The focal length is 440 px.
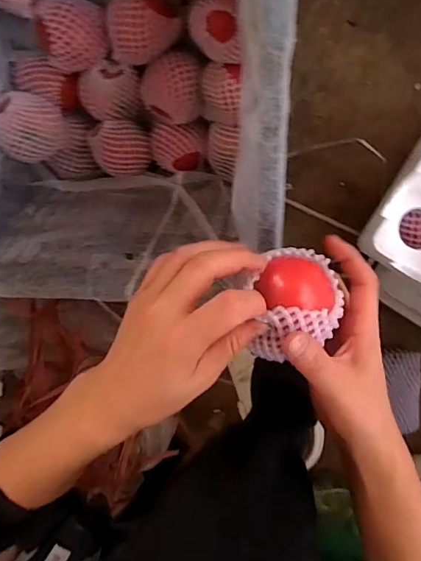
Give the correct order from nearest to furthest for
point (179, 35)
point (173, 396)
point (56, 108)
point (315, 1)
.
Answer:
point (173, 396) < point (179, 35) < point (56, 108) < point (315, 1)

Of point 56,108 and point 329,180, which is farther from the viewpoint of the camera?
point 329,180

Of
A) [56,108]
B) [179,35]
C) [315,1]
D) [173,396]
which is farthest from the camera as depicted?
[315,1]

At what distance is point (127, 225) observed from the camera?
50.8 centimetres

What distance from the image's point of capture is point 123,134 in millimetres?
543

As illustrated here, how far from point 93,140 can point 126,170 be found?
0.173ft

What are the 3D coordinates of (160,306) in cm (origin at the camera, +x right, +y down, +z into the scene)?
(-2.9, 1.3, 28.3)

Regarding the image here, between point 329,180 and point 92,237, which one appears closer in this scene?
point 92,237

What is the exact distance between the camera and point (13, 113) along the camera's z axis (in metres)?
0.494

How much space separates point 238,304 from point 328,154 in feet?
1.381

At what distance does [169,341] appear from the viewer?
0.269 meters

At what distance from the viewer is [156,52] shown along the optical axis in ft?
1.561

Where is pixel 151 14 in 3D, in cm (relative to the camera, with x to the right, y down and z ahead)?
(-5.8, -27.6, 43.8)

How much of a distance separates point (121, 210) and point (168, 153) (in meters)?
0.092

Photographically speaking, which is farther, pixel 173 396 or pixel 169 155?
pixel 169 155

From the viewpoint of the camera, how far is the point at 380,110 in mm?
576

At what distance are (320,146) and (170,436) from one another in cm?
46.1

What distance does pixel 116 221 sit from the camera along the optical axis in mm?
516

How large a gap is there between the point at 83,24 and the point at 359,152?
1.234 feet

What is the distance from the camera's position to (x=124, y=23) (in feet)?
1.473

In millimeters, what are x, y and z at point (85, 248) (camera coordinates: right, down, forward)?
(-125, -37, 470)

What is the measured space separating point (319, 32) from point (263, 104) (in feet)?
1.341

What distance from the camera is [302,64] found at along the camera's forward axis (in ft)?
1.963
